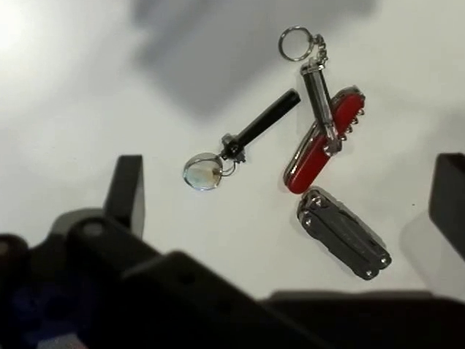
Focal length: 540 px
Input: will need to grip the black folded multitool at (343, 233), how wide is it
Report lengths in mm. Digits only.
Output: 35
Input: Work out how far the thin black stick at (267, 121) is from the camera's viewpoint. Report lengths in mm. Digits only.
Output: 411
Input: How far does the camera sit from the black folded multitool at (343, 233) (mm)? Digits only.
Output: 430
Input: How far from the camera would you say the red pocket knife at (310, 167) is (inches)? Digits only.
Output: 16.5
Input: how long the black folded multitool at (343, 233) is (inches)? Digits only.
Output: 3.7
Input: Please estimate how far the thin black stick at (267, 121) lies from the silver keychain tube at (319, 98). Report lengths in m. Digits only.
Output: 0.042
